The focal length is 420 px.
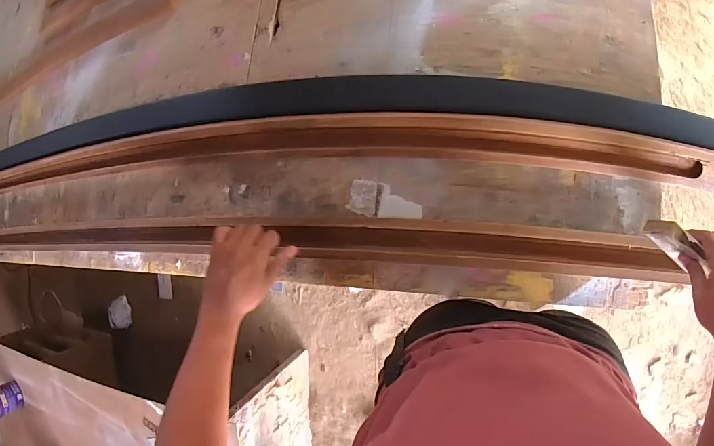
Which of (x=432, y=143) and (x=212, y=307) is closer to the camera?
(x=212, y=307)

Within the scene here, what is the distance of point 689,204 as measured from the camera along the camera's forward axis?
112.0 cm

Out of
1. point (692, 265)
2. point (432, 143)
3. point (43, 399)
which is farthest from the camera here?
point (43, 399)

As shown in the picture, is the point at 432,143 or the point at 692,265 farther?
the point at 432,143

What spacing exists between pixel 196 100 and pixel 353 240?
41.9 cm

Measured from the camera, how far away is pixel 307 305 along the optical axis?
1533mm

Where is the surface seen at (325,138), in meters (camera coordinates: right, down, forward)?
(-0.051, -0.132, 0.646)

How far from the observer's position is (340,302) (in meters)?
1.51

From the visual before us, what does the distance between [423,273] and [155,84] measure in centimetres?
63.9

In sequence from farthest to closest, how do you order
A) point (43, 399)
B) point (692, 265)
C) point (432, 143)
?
point (43, 399), point (432, 143), point (692, 265)

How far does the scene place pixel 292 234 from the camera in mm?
630

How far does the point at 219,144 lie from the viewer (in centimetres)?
69.6

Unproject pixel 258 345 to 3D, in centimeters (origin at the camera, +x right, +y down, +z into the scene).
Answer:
(-39.5, 46.3, 155.1)

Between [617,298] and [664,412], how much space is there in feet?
3.87

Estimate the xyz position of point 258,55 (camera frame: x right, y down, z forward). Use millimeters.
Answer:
(-181, -302, 689)

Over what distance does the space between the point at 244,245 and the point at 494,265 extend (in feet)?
1.18

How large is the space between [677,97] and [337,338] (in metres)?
1.55

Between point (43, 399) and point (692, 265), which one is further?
point (43, 399)

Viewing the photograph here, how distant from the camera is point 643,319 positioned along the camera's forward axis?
3.804 feet

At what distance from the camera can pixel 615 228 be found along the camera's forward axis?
21.18 inches

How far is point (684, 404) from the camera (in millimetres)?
1117

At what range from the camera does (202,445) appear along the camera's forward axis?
1.285 feet

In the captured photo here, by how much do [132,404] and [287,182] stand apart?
2.581 feet
